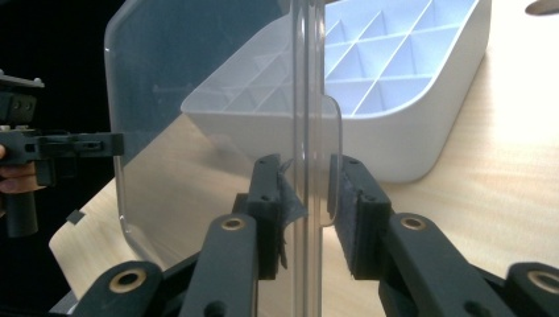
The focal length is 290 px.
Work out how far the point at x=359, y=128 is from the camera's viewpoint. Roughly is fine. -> 0.21 m
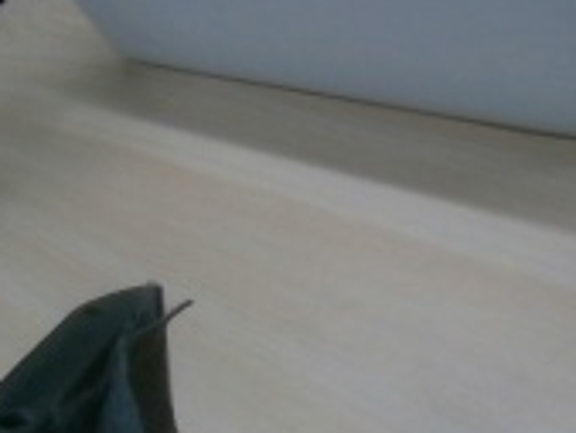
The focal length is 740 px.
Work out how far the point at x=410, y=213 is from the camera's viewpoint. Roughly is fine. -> 0.22 m
